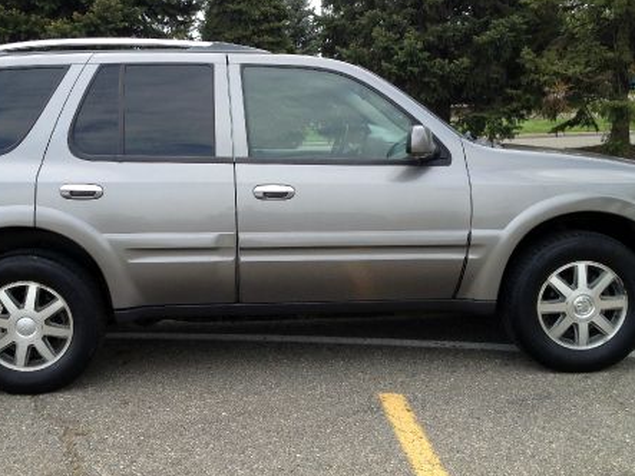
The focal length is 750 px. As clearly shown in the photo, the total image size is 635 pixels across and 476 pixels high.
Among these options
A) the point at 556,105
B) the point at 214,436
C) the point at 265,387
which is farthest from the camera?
the point at 556,105

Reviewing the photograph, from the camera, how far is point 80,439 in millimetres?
3384

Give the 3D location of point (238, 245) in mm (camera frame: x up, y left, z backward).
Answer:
(-41, 414, -3892)

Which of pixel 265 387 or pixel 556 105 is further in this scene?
pixel 556 105

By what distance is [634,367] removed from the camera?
434cm

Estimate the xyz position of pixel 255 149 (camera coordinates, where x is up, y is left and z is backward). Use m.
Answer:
(0.47, 0.33, -3.95)

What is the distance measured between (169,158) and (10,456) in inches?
64.4

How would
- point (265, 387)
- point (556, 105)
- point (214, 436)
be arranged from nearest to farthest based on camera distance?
point (214, 436)
point (265, 387)
point (556, 105)

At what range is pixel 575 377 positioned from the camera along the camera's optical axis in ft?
13.7

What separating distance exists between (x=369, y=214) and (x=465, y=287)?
689 millimetres

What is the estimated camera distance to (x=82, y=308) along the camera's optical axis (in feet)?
12.6

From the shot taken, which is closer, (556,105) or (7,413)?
(7,413)

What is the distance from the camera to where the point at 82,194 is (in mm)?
3774

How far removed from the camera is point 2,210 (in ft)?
12.2

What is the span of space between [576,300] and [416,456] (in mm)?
1466

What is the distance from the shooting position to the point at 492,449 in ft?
10.8

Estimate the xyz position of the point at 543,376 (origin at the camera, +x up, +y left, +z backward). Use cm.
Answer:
(-76, -125, -420)

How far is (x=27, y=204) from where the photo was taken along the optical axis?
373 cm

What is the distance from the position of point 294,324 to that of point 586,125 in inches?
421

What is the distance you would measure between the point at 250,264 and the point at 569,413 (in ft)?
5.72

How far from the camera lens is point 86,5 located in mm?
13517

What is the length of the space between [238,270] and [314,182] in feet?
2.00
